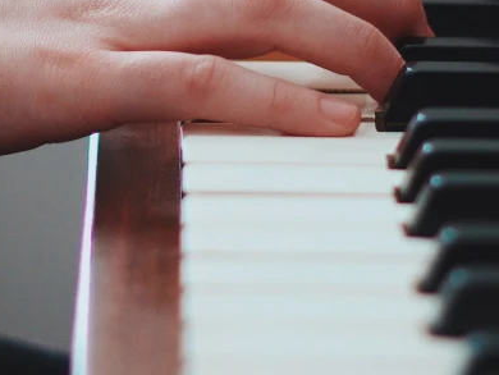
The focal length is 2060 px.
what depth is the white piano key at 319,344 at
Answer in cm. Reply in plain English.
The white piano key at 319,344 is at a depth of 44.3 cm.
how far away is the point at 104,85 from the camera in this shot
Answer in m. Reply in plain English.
The depth of the point at 104,85 is 0.519 m.
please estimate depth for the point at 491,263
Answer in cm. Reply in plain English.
In camera coordinates, the point at 491,263 has a depth of 45.8 cm.
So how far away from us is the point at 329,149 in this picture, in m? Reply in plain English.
The camera is separated from the point at 329,149 by 0.524 m.
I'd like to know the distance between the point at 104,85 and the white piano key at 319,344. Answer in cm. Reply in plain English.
As the crow flies, the point at 104,85 to the white piano key at 319,344 is 10.5 cm.
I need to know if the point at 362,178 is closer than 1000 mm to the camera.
yes
